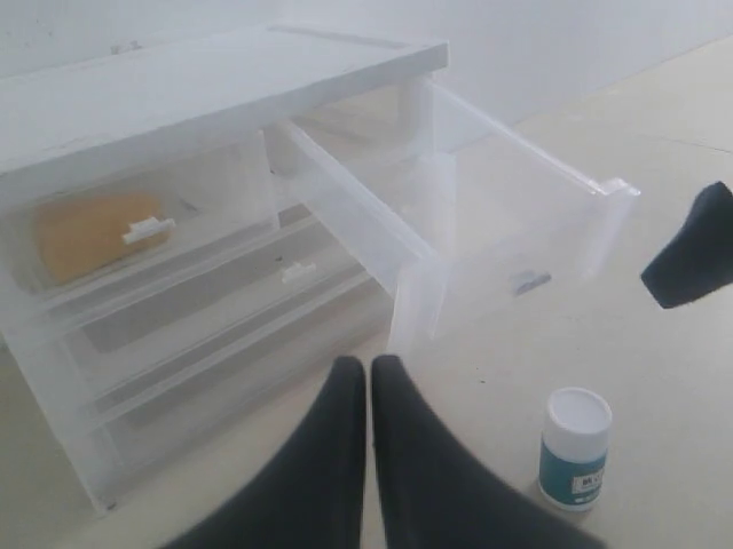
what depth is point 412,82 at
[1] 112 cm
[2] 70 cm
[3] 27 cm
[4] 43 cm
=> [4] 43 cm
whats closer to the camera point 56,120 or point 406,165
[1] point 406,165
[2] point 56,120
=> [2] point 56,120
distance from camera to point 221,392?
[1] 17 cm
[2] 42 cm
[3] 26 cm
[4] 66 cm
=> [2] 42 cm
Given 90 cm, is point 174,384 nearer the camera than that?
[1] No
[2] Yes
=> [2] Yes
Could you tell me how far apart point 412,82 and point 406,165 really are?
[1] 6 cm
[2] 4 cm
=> [1] 6 cm
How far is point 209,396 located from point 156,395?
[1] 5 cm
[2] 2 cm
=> [1] 5 cm
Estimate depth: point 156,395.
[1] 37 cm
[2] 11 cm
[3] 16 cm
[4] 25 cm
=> [1] 37 cm
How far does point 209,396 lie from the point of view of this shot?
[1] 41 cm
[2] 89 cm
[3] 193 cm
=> [1] 41 cm
